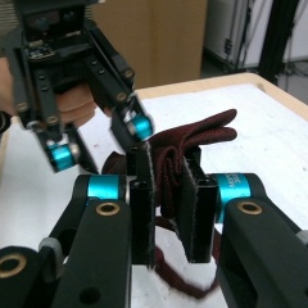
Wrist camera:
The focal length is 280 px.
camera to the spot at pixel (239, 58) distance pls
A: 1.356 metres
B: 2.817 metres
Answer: A
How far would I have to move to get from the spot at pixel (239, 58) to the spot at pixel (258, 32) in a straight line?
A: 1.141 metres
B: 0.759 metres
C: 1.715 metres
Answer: B
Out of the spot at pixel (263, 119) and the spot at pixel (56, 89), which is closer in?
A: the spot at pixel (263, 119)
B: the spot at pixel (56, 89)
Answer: B
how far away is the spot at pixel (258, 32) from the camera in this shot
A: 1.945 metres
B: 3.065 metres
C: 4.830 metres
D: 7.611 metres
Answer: A
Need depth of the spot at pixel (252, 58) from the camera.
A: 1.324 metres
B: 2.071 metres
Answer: B
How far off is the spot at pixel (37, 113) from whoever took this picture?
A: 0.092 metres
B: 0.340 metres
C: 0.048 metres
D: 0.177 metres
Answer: D
